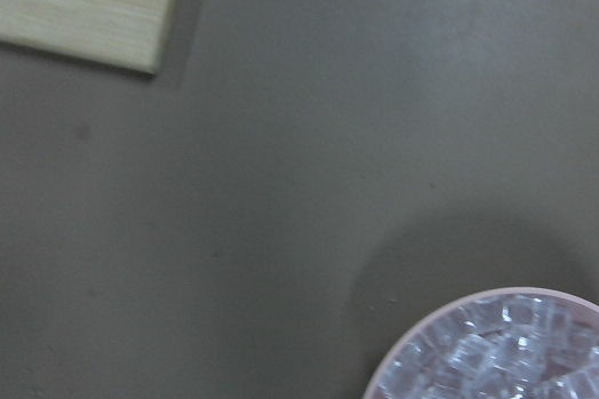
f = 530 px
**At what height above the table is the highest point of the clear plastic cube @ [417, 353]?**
About 3.2 inches

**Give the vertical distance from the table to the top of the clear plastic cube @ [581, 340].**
About 2.9 inches

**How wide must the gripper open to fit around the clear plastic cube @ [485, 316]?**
About 0.9 inches

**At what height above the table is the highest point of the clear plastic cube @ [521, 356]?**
About 2.8 inches

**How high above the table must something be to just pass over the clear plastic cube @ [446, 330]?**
About 3.5 inches

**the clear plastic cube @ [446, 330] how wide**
About 1.1 inches

